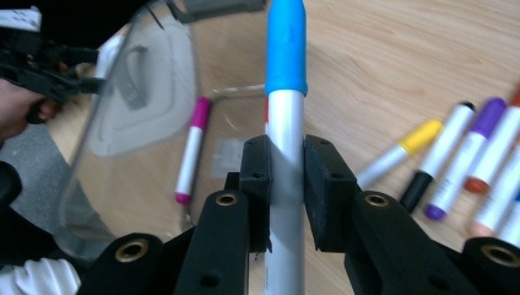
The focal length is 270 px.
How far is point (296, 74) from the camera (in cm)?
11.0
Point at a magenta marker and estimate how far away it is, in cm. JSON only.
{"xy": [201, 113], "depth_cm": 32.9}
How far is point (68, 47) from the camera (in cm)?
43.5
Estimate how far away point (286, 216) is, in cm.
9.3
